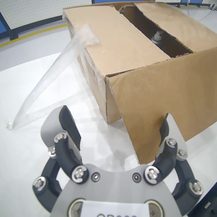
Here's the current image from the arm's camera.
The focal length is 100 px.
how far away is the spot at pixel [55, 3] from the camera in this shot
The camera is 1501 millimetres from the spot at pixel [55, 3].
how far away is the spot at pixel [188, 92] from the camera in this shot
The camera is 134 millimetres from the spot at pixel [188, 92].
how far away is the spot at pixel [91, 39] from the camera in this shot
The camera is 142 millimetres from the spot at pixel [91, 39].
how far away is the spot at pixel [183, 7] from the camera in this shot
The camera is 2277 millimetres from the spot at pixel [183, 7].
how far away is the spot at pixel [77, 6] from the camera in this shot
The camera is 217 millimetres from the spot at pixel [77, 6].
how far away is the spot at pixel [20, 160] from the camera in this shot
The camera is 219 millimetres from the spot at pixel [20, 160].
